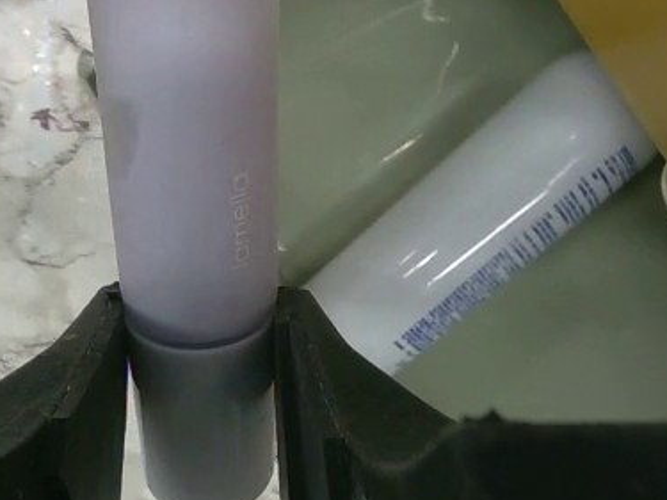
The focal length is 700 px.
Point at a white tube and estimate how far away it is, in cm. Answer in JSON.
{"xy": [564, 145], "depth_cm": 21.1}
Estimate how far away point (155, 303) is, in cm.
12.7
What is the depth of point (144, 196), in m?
0.119
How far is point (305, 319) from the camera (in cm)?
12.3
